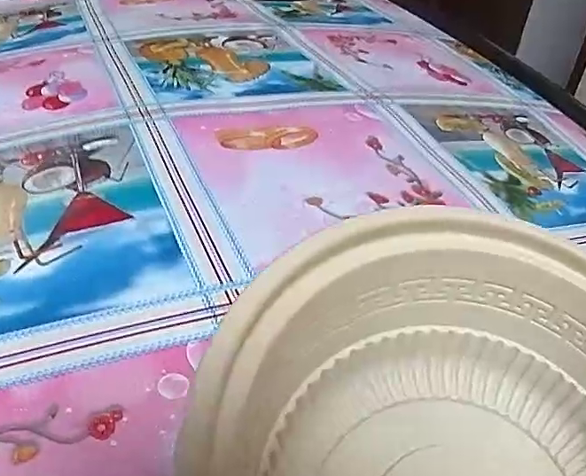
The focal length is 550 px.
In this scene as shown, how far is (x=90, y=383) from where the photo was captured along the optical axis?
0.156m

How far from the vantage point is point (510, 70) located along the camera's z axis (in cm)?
47.4

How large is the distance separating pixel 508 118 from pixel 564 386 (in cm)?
27.7

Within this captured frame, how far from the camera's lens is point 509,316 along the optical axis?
14.6 centimetres

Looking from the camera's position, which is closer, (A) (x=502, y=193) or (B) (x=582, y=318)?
(B) (x=582, y=318)

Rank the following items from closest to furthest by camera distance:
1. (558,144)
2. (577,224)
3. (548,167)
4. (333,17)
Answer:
(577,224) < (548,167) < (558,144) < (333,17)

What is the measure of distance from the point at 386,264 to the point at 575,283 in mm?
56

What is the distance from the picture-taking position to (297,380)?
0.125 m

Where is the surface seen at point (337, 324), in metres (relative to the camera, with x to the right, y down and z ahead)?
(0.011, 0.021, 0.130)

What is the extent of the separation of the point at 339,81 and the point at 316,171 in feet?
0.421

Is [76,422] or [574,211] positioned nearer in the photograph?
[76,422]

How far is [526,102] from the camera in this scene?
41.5cm

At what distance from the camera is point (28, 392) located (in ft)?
0.490

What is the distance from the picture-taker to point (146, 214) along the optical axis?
22.4cm

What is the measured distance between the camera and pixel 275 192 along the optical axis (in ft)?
0.814

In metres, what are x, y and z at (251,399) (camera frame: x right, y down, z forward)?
(-0.008, 0.030, 0.098)

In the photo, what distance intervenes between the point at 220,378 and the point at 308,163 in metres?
0.189

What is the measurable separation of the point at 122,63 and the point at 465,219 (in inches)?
11.56

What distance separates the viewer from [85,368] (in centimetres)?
16.0

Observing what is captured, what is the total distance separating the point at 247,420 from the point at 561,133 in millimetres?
376

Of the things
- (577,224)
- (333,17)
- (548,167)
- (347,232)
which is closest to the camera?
(347,232)

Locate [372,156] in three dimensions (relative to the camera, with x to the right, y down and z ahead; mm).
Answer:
(42, -44, 289)

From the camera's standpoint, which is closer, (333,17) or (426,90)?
(426,90)
